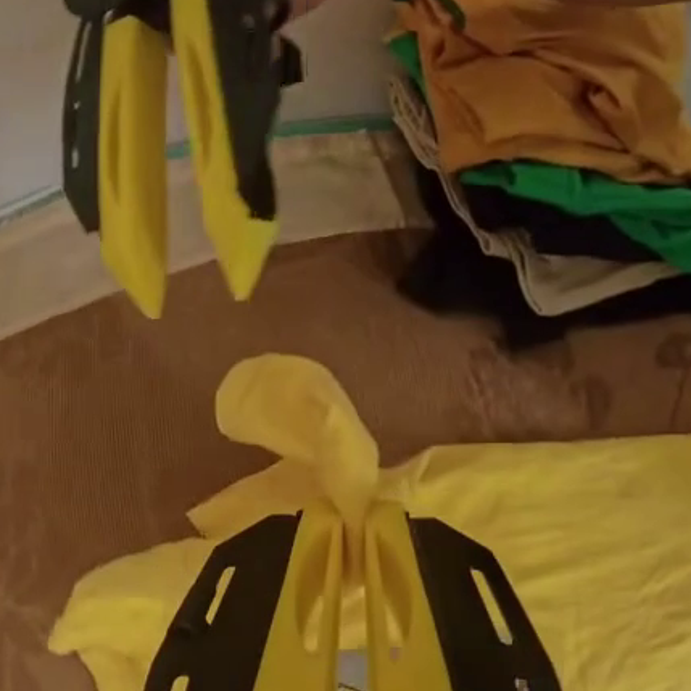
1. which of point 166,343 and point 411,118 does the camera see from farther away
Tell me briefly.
Point 411,118 is further away.
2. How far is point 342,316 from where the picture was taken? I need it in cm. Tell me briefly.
That's 42.3 centimeters.
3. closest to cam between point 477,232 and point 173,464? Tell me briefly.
It's point 173,464.
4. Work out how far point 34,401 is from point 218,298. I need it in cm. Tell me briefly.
19.7 centimeters
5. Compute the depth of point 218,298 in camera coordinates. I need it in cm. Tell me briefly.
The camera is 42.5 centimeters from point 218,298.
